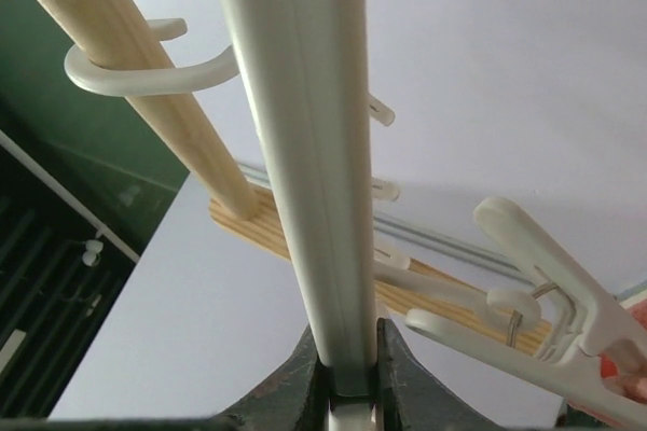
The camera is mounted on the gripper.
**Question:** how far ahead along the gripper direction is the white clip at 597,329
Answer in m. Return JSON.
**Answer:** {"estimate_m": 0.010}

**Question:** Within 0.04 meters, is the end effector aimed at the white clip at 597,329? Return JSON.
**Answer:** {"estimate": false}

